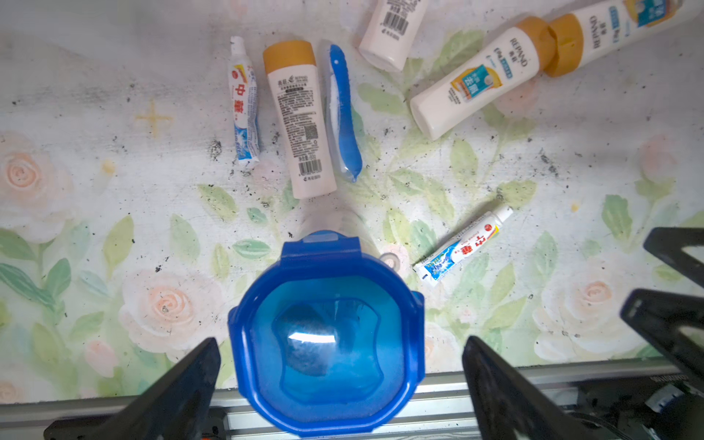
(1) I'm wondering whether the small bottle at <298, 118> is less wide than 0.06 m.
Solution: yes
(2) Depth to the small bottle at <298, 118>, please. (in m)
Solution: about 0.202 m
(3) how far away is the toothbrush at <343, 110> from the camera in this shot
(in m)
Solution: about 0.213 m
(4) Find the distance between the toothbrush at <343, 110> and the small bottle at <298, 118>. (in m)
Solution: about 0.040 m
